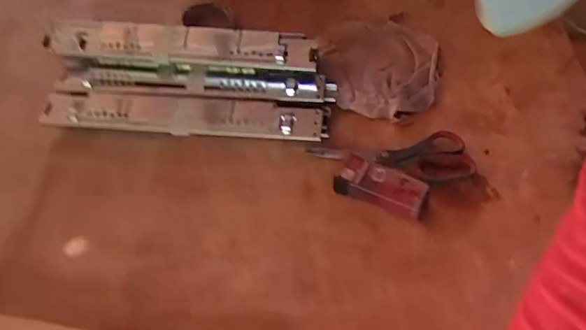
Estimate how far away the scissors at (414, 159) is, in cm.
60.4
